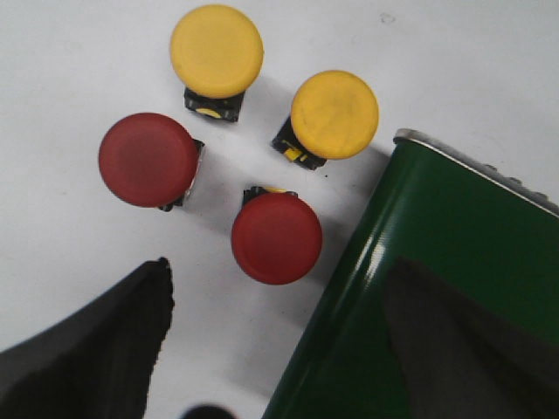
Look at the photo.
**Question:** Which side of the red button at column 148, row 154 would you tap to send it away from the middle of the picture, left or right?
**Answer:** right

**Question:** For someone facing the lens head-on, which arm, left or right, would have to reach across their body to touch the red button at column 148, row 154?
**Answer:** left

